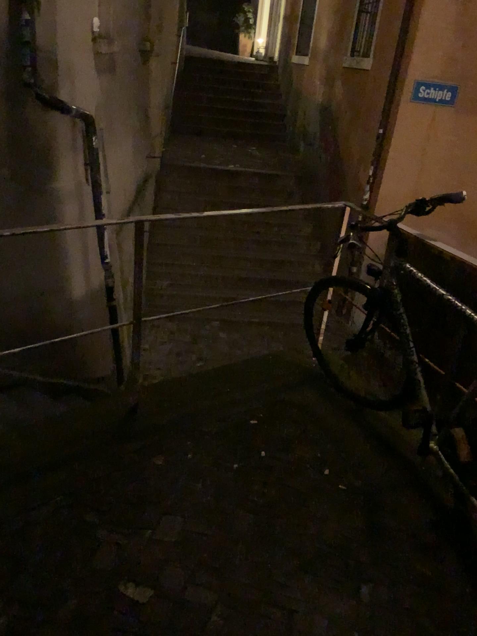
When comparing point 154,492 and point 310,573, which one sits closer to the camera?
point 310,573

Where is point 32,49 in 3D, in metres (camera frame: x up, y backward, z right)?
(1.47, -2.95, -1.15)

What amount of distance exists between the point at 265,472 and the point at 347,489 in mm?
330

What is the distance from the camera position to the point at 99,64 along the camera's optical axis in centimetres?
386

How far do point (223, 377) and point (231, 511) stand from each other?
0.92m

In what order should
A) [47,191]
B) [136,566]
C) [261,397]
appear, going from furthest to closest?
[47,191]
[261,397]
[136,566]

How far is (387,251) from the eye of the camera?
2.30 metres

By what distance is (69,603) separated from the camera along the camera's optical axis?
5.01 ft

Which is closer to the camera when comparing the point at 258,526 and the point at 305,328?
the point at 258,526

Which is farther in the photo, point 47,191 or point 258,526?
point 47,191

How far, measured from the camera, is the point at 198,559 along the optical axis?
1.71m

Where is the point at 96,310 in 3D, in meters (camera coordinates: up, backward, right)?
(0.00, -4.20, -1.12)

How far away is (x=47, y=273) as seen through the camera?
3.63 metres

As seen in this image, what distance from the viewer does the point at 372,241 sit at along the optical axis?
239cm

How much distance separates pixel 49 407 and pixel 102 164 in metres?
1.85

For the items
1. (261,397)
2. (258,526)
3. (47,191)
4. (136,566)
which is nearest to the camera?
(136,566)

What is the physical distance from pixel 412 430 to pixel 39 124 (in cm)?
271

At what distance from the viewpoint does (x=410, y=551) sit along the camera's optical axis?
184 centimetres

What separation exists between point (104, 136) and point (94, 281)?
110 cm

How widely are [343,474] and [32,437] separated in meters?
1.28

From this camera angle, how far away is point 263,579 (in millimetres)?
1677

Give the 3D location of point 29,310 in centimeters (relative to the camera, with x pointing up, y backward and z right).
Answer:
(0, -369, -145)

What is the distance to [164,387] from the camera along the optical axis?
2.59m
